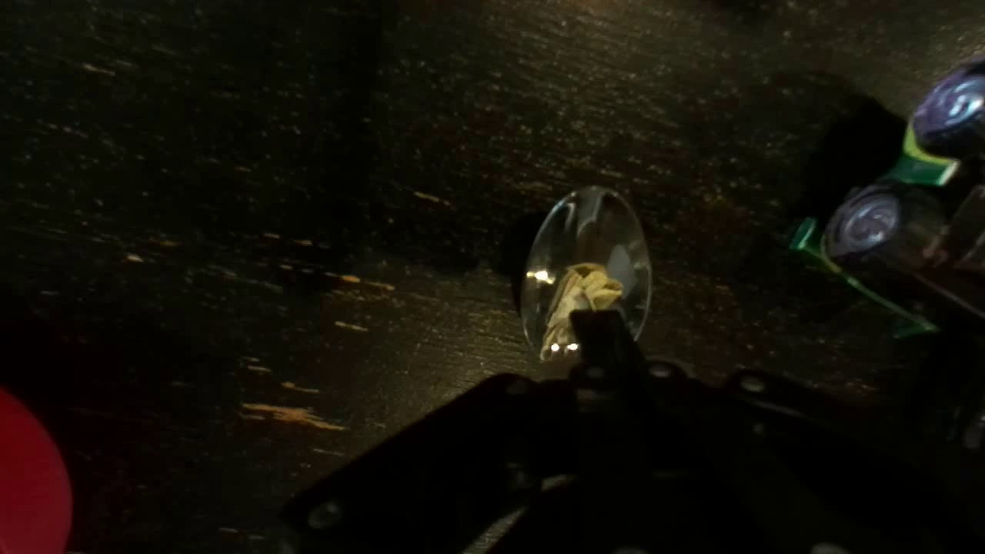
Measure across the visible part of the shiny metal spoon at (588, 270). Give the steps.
True size ≈ 3.8 cm
Endpoints: (522, 287), (648, 255)
Size in pixels = sqrt((648 - 522)^2 + (287 - 255)^2) = 130 px
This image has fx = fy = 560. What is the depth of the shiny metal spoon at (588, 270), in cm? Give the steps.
Distance = focal length * true size / size in pixels = 560 * 3.8 / 130 = 16.4 cm
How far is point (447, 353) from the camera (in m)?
0.191
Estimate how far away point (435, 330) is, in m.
0.188
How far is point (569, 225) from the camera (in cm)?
16.1
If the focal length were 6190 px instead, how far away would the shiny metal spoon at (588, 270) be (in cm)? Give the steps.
Distance = focal length * true size / size in pixels = 6190 * 3.8 / 130 = 180.9 cm
